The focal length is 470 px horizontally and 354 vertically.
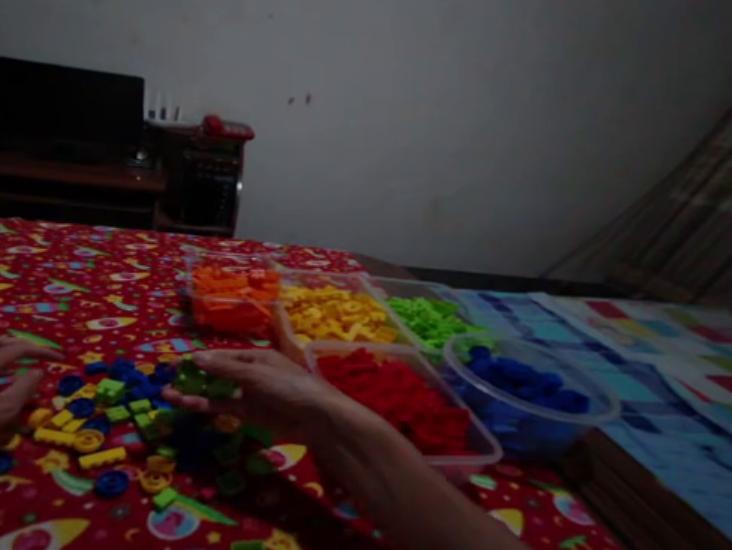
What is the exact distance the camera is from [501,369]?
48.7cm

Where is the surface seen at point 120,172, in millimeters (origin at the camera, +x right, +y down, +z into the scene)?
(-912, -516, 1649)

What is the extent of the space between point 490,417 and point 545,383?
8.8cm

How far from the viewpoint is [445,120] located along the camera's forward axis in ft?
6.902

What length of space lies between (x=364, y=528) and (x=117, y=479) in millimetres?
175

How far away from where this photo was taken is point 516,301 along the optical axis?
5.611 ft

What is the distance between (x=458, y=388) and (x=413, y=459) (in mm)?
179

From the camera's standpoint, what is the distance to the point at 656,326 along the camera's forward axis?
1.834m

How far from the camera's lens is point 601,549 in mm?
373

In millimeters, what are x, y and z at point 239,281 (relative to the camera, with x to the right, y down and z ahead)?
(-147, 10, 532)

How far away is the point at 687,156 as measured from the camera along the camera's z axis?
2.467 metres

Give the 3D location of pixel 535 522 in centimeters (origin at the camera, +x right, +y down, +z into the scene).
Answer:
(12.5, 24.9, 37.9)

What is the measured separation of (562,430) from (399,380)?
0.509 feet

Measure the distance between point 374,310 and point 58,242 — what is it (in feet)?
1.658

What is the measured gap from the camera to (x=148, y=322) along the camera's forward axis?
0.500m

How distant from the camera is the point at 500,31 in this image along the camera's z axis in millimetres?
1946

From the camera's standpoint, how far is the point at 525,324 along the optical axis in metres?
1.498

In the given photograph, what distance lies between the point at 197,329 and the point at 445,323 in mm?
300
